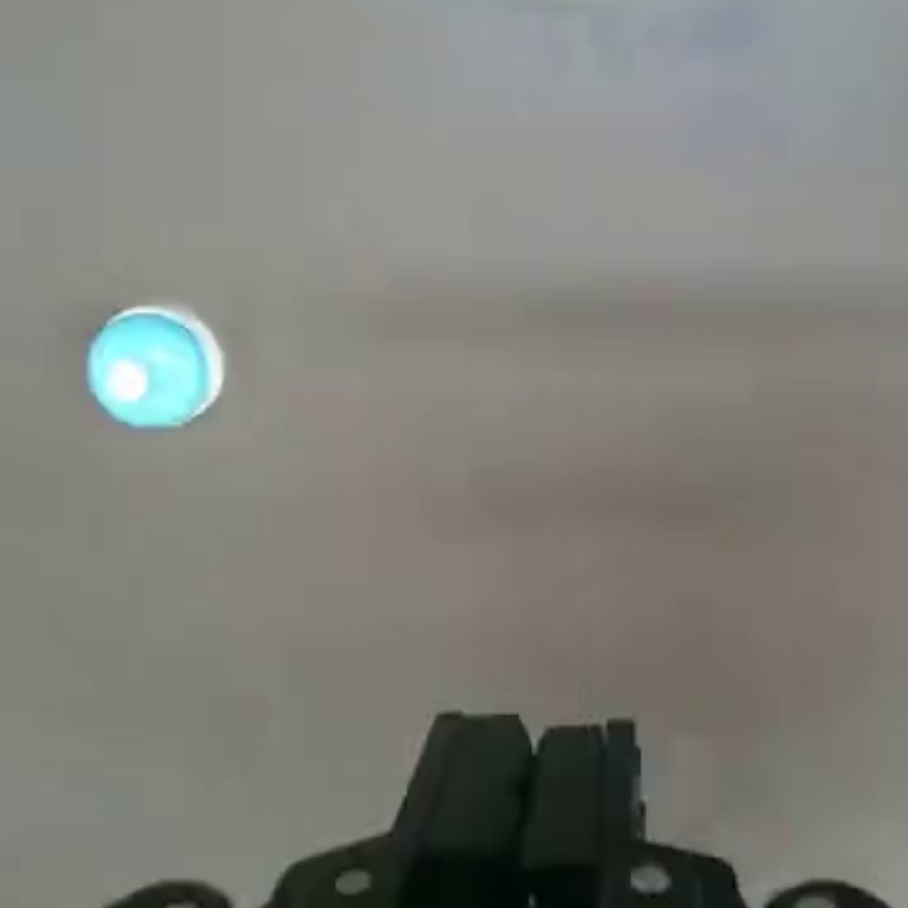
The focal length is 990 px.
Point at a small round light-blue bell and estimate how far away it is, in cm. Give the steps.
Location: (151, 359)
Opposite edges: (155, 306), (155, 428)
Span in pixels = 428 - 306 = 122 px
Physical span ~ 6.3 cm
Depth = focal length * physical span / span in pixels = 990 * 6.3 / 122 = 51.1 cm
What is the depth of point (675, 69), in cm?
46.6
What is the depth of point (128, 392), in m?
0.486
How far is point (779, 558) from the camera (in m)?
0.544
